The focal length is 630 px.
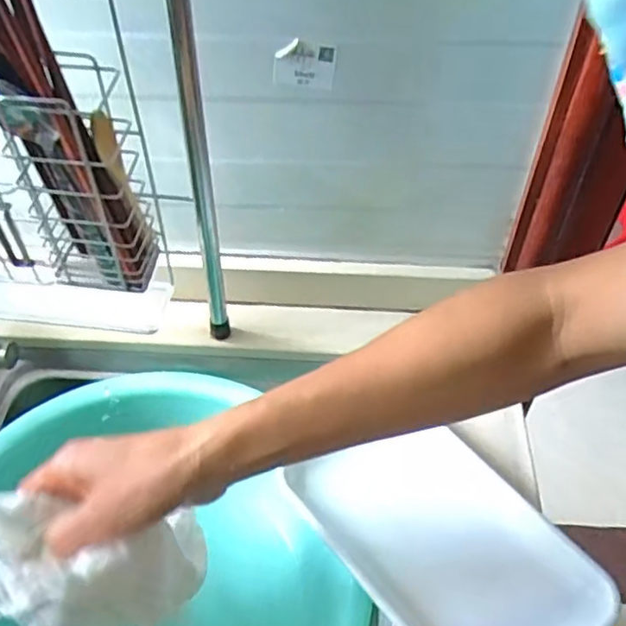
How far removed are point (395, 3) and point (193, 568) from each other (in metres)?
0.395

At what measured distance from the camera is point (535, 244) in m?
0.552

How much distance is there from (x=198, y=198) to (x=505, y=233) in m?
0.267

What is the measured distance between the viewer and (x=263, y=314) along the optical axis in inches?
24.03

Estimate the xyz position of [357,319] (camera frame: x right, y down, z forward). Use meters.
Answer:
(0.043, 0.007, 0.614)

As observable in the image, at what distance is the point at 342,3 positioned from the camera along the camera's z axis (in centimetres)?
43.0

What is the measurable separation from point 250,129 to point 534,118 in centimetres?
21.4

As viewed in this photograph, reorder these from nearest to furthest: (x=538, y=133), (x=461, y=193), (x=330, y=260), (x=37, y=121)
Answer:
1. (x=37, y=121)
2. (x=538, y=133)
3. (x=461, y=193)
4. (x=330, y=260)

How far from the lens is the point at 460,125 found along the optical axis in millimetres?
492

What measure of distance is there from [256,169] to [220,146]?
0.114 ft

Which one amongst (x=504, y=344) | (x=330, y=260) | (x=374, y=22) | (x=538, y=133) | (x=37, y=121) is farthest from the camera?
(x=330, y=260)

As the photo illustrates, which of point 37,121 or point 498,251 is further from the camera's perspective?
point 498,251

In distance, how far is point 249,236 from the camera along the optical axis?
57.7 centimetres

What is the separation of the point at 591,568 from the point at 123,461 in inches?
12.75

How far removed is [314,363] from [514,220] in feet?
0.711

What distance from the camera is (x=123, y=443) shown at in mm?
352

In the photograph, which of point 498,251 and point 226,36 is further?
point 498,251

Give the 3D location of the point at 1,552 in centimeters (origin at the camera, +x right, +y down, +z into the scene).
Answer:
(-17.4, 13.4, 34.8)

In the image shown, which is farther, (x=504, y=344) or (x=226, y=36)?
(x=226, y=36)

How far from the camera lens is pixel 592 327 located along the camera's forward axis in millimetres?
302

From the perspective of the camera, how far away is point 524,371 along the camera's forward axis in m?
0.340

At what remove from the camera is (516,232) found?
551mm

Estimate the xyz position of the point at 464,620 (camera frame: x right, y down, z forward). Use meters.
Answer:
(0.103, 0.210, 0.424)
